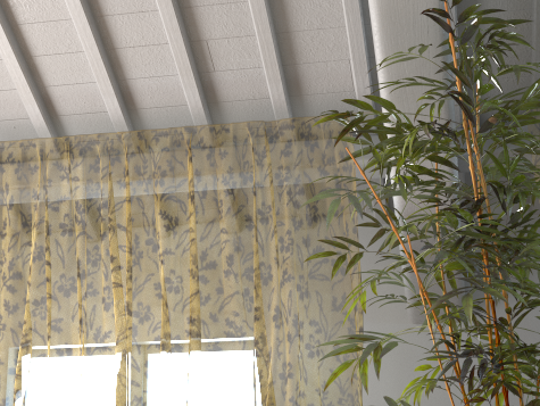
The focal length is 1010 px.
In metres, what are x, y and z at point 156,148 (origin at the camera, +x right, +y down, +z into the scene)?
(-1.48, -0.71, 13.12)

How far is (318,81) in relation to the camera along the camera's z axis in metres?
5.02

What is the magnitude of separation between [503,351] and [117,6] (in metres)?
2.48

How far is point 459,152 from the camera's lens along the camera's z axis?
11.8 feet

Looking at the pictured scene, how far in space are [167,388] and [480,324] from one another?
16.0 m

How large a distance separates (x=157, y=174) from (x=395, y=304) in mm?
6976

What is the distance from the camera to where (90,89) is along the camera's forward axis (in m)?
5.16

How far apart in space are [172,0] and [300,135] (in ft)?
26.0

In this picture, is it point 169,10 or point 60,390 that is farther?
point 60,390

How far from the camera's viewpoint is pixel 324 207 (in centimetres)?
1244

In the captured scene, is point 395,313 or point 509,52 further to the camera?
point 395,313

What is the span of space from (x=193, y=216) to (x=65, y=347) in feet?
19.1

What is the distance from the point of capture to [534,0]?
4.51m

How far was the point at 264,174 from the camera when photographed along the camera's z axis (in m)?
12.2

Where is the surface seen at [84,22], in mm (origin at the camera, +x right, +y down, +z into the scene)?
(-880, -859, 4753)

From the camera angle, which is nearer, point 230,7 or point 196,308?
point 230,7

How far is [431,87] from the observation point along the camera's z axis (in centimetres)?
424

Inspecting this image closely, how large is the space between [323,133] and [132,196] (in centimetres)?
318

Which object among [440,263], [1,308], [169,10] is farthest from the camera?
[1,308]

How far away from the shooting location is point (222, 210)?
12.0m

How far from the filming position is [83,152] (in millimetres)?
13688

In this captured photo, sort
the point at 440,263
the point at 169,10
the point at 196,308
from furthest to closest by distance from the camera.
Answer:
the point at 196,308 > the point at 169,10 > the point at 440,263

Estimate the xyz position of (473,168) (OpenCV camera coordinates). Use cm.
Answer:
(71, -12, 352)
